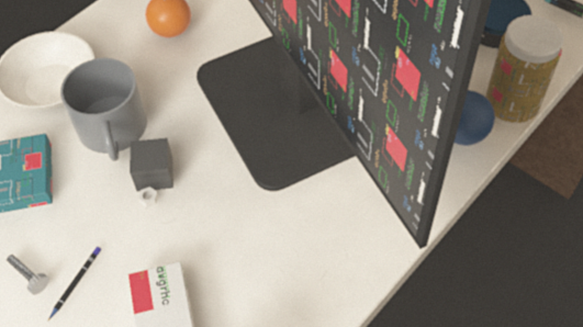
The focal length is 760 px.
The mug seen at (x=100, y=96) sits 96.3 centimetres from the camera.
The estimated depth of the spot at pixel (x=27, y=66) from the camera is 99.4 centimetres.
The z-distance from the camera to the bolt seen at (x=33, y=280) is 81.2 centimetres.
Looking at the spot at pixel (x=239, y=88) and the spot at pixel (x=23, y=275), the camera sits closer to the spot at pixel (x=23, y=275).
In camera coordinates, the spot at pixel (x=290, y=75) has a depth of 90.6 centimetres.
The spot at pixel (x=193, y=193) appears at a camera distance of 89.3 centimetres.
